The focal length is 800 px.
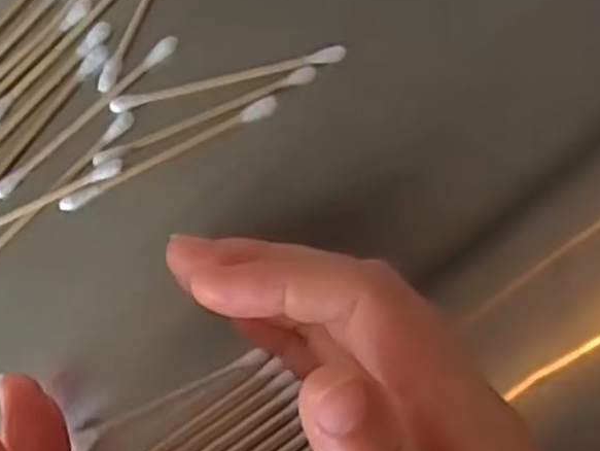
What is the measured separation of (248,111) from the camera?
9.69 inches

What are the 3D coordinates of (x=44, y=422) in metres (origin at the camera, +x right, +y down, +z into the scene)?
(-0.072, 0.056, 0.218)

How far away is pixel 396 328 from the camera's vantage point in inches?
7.41

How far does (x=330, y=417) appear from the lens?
0.163 metres

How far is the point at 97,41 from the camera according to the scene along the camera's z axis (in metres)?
0.244

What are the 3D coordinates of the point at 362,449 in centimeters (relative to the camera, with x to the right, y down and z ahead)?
(1.3, 4.7, 16.6)

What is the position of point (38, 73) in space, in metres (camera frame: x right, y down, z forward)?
(-0.081, -0.047, 0.245)

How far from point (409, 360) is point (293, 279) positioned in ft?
0.109

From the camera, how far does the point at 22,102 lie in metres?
0.244

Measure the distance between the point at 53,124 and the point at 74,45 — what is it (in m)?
0.025

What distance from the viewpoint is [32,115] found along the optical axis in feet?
0.804

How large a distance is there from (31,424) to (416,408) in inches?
4.17

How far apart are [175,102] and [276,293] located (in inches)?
3.30

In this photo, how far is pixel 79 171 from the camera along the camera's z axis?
0.243m

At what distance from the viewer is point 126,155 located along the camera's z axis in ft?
0.803

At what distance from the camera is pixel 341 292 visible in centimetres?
19.2
